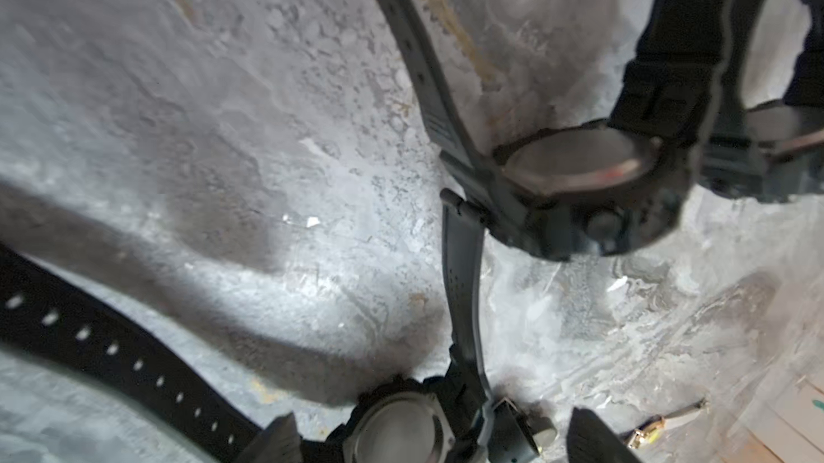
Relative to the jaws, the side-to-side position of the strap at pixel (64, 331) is 8.0 centimetres to the left.
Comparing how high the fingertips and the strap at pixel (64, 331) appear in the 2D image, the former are lower.
